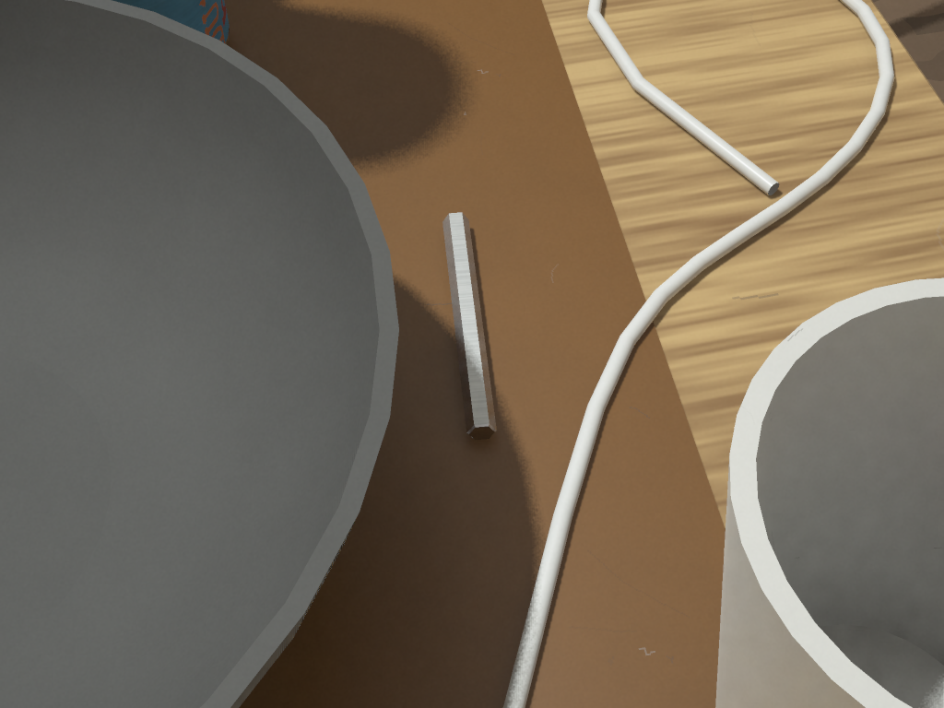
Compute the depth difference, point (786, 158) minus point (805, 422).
around 12.1 cm
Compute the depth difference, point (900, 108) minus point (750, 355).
around 4.5 cm
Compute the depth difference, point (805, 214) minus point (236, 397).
around 4.6 cm
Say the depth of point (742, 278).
around 26.1 cm
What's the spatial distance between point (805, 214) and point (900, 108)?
around 4.5 cm
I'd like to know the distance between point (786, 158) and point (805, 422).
around 13.6 cm
